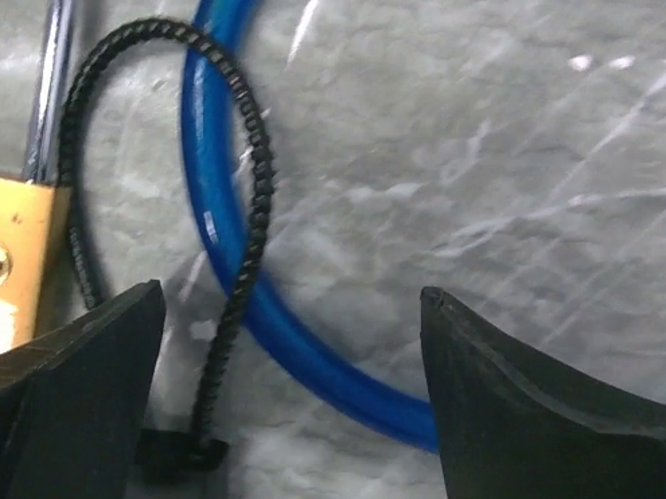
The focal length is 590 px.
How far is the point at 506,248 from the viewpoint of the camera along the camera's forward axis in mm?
158

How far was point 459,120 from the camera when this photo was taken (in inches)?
6.00

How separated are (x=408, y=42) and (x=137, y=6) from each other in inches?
2.78

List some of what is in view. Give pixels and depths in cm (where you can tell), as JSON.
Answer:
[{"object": "blue cable", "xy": [210, 174]}, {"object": "black tag", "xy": [179, 470], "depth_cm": 14.7}]

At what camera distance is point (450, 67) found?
0.150 metres

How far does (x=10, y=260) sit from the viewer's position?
5.53 inches

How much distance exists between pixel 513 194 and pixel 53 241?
0.119m

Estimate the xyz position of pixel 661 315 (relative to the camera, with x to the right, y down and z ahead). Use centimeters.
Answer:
(8.8, 1.8, 16.1)

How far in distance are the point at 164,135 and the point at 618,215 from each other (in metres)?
0.122

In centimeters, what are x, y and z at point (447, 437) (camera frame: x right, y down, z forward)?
(2.3, 3.8, 12.1)

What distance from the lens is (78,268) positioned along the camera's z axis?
0.498 feet

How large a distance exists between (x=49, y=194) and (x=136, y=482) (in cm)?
7.4

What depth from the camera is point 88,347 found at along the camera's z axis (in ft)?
0.334

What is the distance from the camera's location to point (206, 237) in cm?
14.9

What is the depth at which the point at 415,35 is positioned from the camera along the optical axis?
149mm
